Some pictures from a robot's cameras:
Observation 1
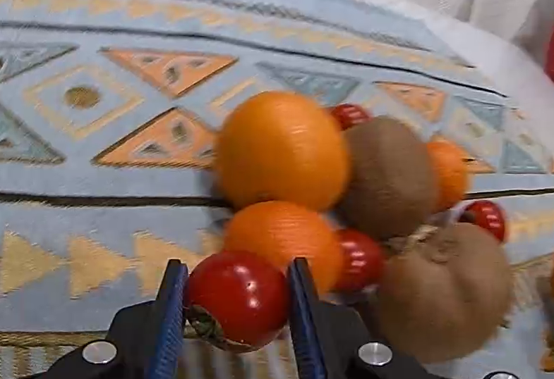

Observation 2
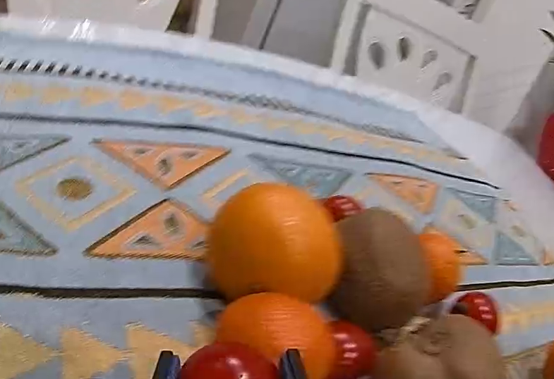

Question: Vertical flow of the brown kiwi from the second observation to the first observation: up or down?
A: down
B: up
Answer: B

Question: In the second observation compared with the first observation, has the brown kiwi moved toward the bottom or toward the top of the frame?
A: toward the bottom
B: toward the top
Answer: A

